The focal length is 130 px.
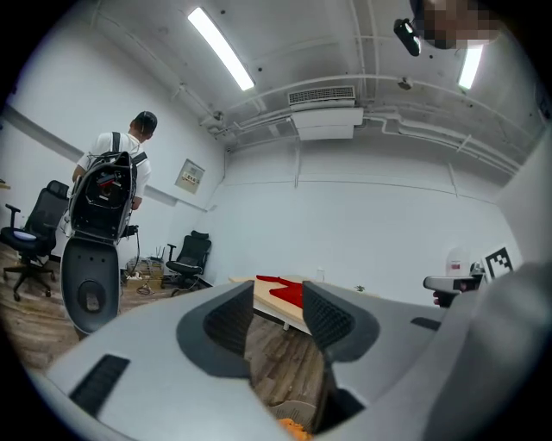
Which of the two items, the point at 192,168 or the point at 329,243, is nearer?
the point at 329,243

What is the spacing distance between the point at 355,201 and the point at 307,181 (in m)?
0.768

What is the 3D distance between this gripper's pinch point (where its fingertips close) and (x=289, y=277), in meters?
1.376

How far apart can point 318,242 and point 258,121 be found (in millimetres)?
2209

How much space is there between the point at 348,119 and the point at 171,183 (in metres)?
2.839

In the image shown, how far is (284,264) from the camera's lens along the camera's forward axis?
171.6 centimetres

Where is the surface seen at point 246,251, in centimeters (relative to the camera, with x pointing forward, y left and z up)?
(199.0, 51.0, -50.0)

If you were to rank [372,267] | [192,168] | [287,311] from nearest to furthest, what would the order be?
1. [287,311]
2. [372,267]
3. [192,168]

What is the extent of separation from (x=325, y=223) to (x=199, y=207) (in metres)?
2.282

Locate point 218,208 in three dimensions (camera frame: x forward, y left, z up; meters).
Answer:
(2.485, 1.209, 0.233)

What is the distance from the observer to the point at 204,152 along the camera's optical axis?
7.256ft

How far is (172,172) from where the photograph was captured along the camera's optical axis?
1749mm

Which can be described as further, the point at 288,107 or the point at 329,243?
the point at 288,107

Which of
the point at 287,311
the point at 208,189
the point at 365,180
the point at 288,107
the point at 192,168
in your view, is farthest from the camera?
the point at 208,189

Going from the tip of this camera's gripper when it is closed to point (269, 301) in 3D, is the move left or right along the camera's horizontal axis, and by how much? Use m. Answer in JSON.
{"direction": "left", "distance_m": 0.056}

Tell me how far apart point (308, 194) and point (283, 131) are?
1.455m

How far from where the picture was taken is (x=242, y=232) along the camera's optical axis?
2.111m

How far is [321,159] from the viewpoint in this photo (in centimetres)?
195.3

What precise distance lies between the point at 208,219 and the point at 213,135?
5.771 feet

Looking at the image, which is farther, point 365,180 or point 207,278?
point 207,278

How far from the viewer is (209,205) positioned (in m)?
2.491

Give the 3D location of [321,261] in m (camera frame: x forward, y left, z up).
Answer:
(1.551, -0.536, -0.529)

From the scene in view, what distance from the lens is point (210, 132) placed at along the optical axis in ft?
7.123

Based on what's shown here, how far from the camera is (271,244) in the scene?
1869 millimetres

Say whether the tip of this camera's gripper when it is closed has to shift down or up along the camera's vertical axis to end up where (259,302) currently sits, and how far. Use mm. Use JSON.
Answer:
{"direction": "down", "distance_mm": 419}

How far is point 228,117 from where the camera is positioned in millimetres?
2044

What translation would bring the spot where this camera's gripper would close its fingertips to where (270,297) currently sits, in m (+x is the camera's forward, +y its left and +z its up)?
(0.570, 0.055, -0.395)
